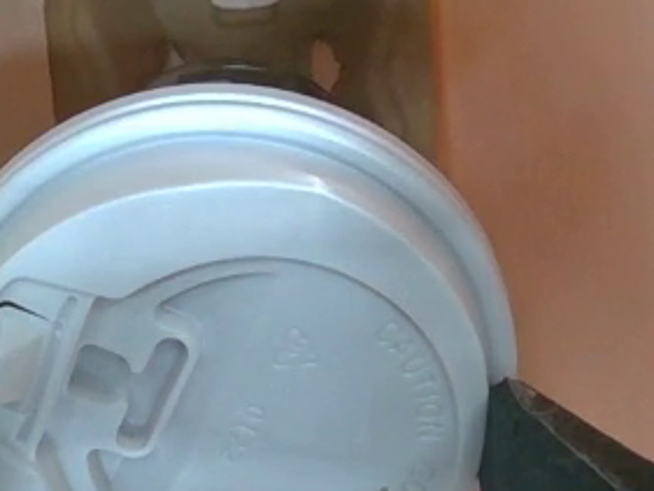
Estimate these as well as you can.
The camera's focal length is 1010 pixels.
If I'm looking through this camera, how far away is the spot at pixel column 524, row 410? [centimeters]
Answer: 12.8 centimeters.
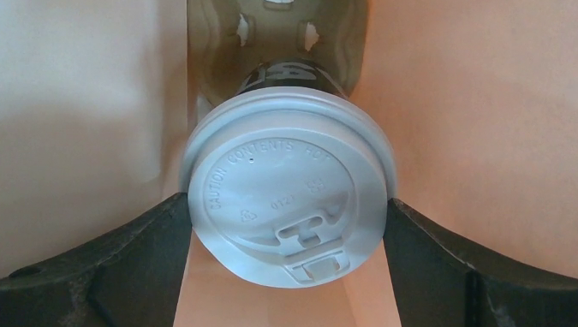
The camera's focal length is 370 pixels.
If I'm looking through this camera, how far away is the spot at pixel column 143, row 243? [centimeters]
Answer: 9.9 centimeters.
